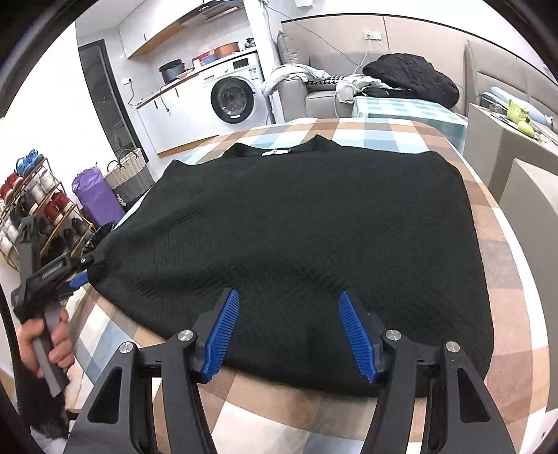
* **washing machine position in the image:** [232, 100]
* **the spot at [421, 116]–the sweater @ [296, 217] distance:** 109.4 cm.
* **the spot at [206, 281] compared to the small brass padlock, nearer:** No small brass padlock in this image.
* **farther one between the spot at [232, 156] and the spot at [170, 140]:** The spot at [170, 140].
